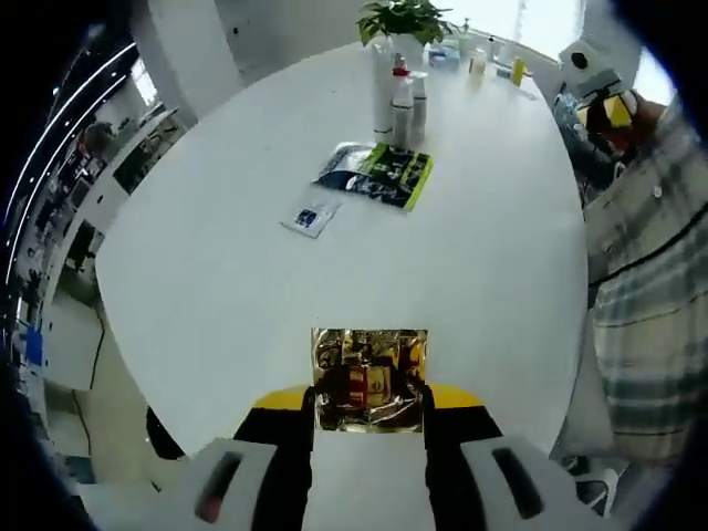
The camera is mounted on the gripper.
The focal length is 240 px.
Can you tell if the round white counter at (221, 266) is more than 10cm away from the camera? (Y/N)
Y

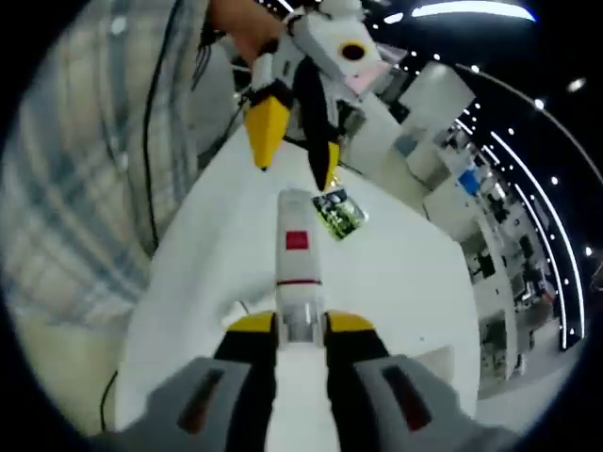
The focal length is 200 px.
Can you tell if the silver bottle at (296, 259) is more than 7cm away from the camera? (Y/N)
Y

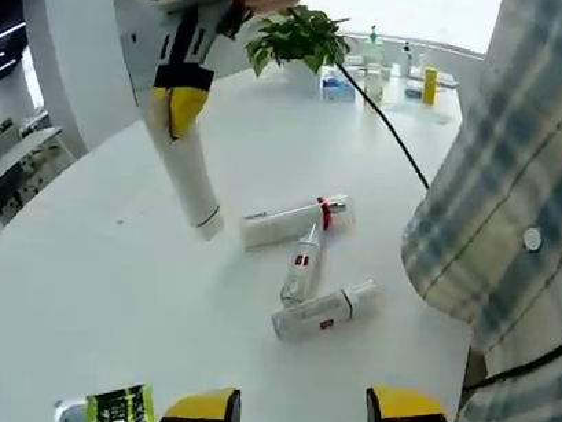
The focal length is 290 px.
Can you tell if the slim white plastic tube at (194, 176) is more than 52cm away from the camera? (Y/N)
N

